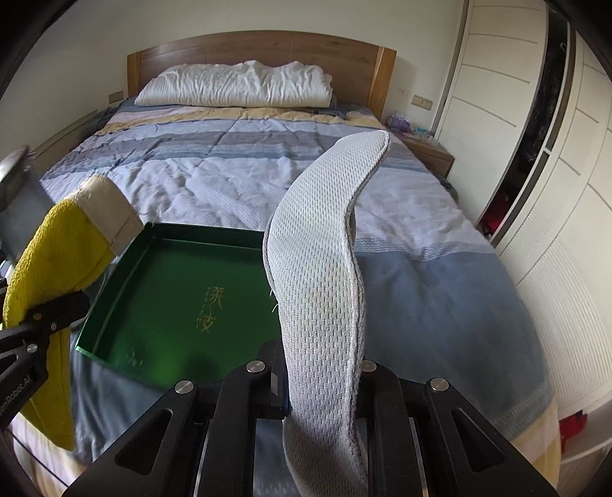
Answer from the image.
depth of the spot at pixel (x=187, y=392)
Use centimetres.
6.3 cm
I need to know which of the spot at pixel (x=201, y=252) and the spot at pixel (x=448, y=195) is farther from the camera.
the spot at pixel (x=448, y=195)
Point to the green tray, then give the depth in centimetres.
(x=179, y=301), 25.5 cm
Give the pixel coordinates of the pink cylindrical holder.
I don't see any pink cylindrical holder in this image.
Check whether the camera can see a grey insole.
yep
